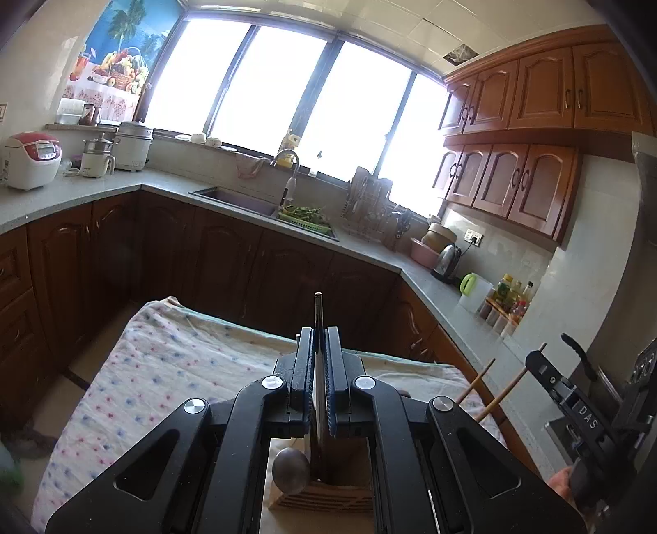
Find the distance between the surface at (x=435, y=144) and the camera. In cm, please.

Approximately 166.1 cm.

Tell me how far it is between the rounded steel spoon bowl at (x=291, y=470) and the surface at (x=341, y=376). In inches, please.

Approximately 4.0 in.

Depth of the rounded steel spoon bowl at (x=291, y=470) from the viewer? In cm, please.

Approximately 12.4 cm.

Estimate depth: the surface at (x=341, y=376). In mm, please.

Approximately 83 mm.

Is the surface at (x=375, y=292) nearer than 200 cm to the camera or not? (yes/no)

Yes.

